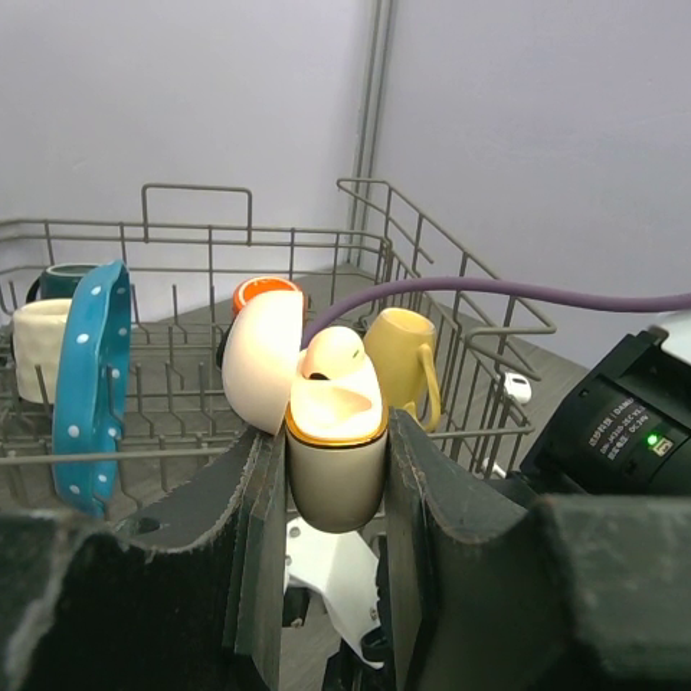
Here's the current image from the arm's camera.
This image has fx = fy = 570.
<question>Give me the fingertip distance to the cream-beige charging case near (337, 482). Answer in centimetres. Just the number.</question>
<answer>3.5</answer>
